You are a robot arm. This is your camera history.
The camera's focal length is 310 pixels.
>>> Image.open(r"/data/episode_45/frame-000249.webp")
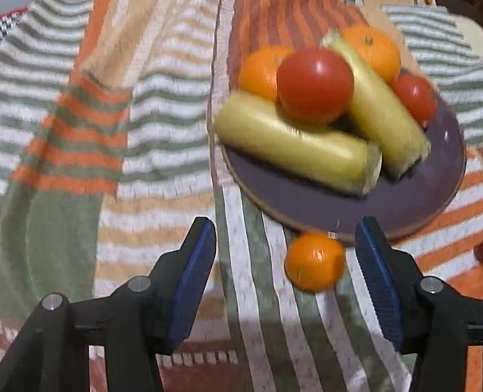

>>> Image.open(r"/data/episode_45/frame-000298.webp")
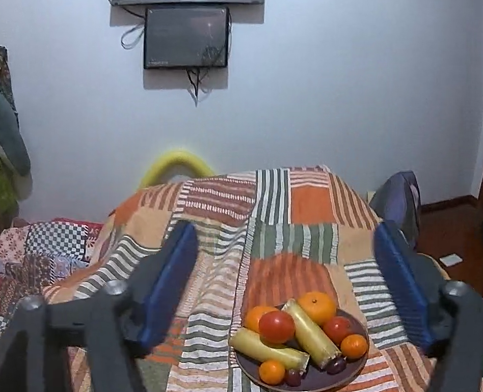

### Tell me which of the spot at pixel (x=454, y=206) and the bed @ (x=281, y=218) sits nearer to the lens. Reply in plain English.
The bed @ (x=281, y=218) is closest.

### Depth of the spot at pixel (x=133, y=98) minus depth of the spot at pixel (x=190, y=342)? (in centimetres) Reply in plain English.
That's about 95.6 cm.

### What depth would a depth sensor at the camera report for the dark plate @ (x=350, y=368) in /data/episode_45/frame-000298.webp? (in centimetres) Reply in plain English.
Roughly 36.3 cm from the viewpoint.

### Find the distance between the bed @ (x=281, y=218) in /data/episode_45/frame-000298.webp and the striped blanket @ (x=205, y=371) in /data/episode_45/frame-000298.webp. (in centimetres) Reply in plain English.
I get 45.7 cm.

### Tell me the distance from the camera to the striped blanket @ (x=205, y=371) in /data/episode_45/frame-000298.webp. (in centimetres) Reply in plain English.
Close to 40.0 cm.

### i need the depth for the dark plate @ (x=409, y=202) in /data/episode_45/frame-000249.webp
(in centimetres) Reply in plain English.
Estimated at 19.3 cm.

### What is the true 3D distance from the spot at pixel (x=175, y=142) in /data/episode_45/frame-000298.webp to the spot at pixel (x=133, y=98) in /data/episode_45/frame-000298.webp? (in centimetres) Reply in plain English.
The distance is about 30.3 cm.

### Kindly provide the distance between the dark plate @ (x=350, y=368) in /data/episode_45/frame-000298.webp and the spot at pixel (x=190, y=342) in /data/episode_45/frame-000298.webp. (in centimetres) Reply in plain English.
It comes to 23.9 cm.

